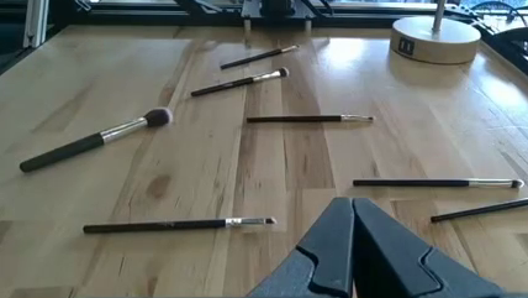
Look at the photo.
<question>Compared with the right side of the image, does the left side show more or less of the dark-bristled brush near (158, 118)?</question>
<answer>more</answer>
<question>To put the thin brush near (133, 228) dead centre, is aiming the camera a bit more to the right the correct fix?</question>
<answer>no</answer>
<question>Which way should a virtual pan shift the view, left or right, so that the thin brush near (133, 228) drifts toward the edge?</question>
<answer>right</answer>
